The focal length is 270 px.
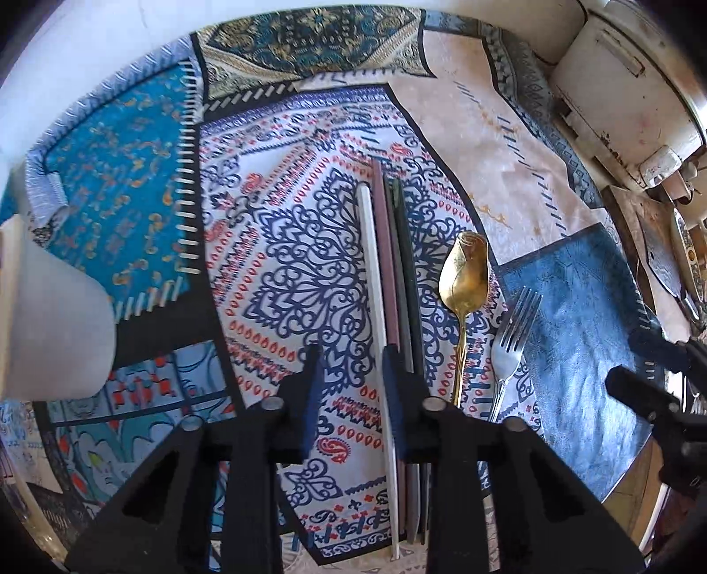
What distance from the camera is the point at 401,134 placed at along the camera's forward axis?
18.6 cm

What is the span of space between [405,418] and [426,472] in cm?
8.1

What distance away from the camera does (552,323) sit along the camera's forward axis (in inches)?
6.20

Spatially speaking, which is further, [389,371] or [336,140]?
[336,140]

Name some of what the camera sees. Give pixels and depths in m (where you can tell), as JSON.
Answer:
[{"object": "white appliance", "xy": [618, 79]}, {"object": "gold spoon", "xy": [465, 282], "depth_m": 0.144}, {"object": "silver fork", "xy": [512, 341], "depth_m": 0.148}, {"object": "white cup", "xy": [48, 317]}]

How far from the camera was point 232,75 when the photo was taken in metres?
0.19

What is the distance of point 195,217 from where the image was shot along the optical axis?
0.15 m

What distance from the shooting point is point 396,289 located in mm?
147

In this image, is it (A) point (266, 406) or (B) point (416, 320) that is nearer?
(A) point (266, 406)

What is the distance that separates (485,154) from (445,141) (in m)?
0.04

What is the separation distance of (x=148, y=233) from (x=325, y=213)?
0.12 metres

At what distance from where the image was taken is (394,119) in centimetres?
18.9

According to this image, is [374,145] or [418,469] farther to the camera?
[374,145]

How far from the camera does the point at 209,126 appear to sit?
170 millimetres

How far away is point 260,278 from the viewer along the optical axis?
142 millimetres

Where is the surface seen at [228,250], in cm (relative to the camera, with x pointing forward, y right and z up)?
(14.2, -7.1, 1.9)

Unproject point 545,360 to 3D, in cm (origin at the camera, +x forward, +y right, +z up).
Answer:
(14.9, 13.2, -5.3)

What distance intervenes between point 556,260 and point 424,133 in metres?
0.15
